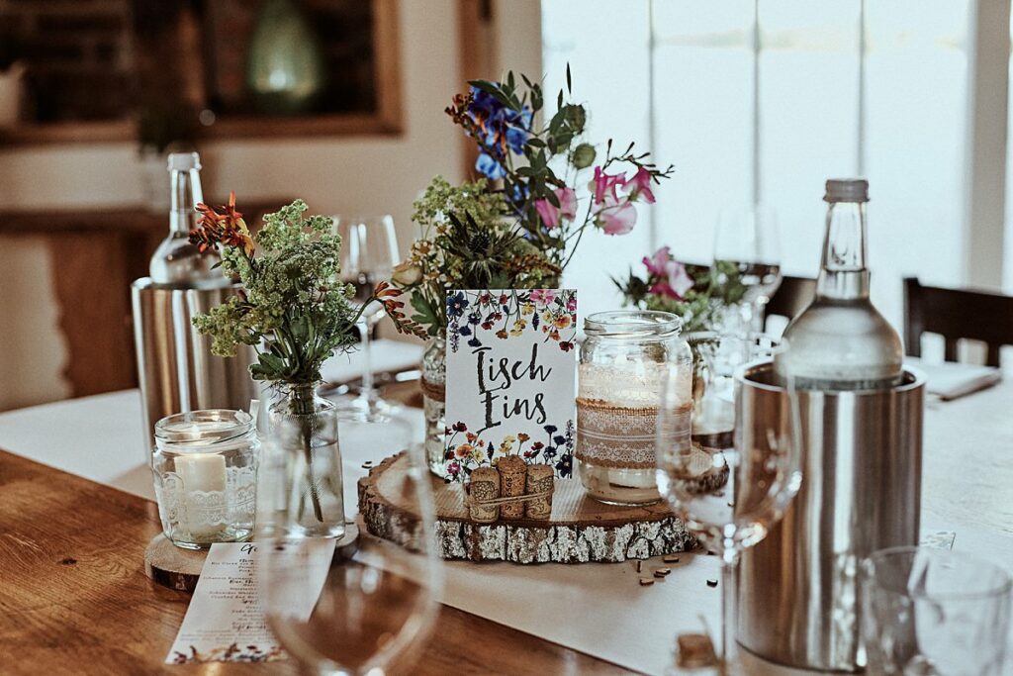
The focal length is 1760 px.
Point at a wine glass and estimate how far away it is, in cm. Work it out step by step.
Position in the image: (364, 277)
Opposite edges: (366, 421), (368, 218)
Size in pixels = √((368 - 366)² + (421 - 218)²) = 203 px
Physical size ≈ 20.6 cm
Depth = focal length × physical size / size in pixels = 1760 × 20.6 / 203 = 178.6 cm
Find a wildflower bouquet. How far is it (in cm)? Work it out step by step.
Position in the image: (519, 198)
Opposite edges: (411, 291), (587, 137)
Size in pixels = √((587 - 411)² + (291 - 137)²) = 234 px
Physical size ≈ 19.2 cm
Depth = focal length × physical size / size in pixels = 1760 × 19.2 / 234 = 144.4 cm
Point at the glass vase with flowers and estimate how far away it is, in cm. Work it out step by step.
Position in the image: (291, 345)
Opposite edges: (269, 215), (319, 534)
Size in pixels = √((319 - 269)² + (534 - 215)²) = 323 px
Physical size ≈ 24.7 cm
Depth = focal length × physical size / size in pixels = 1760 × 24.7 / 323 = 134.6 cm
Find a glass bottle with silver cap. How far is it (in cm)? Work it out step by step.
Position in the image: (173, 314)
Opposite edges: (149, 457), (176, 153)
Size in pixels = √((176 - 149)² + (457 - 153)²) = 305 px
Physical size ≈ 27.5 cm
Depth = focal length × physical size / size in pixels = 1760 × 27.5 / 305 = 158.7 cm
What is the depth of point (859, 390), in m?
1.130
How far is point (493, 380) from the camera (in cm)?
141.1
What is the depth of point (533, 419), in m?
1.415
